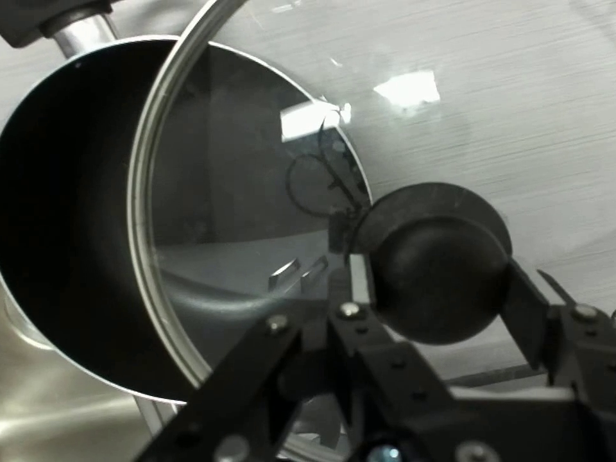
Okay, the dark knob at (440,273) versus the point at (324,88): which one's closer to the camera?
The dark knob at (440,273).
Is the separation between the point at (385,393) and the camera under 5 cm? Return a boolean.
False
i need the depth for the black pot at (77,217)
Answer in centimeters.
Approx. 39.8 cm.
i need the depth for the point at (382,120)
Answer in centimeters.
Approx. 37.1 cm.
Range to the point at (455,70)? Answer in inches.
Approx. 13.9 in.
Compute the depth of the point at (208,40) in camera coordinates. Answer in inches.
Approx. 7.8 in.
